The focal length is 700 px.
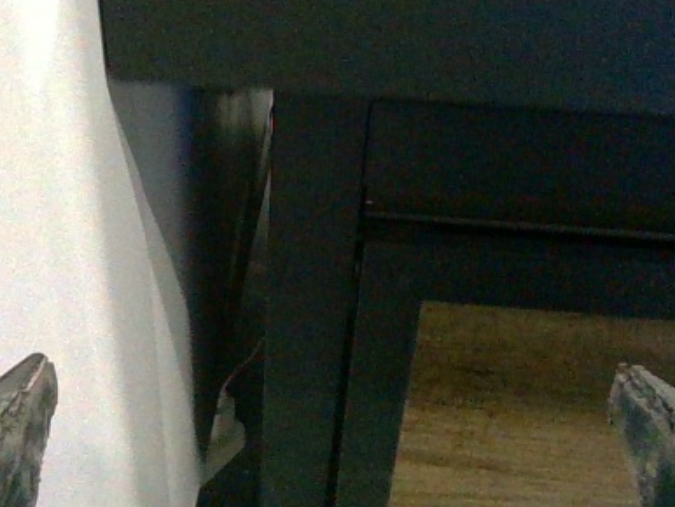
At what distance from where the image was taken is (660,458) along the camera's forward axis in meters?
0.095

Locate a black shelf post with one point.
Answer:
(315, 388)

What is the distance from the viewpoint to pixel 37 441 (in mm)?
92

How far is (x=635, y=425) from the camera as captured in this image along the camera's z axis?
100 mm

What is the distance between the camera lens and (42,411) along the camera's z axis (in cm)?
9.3
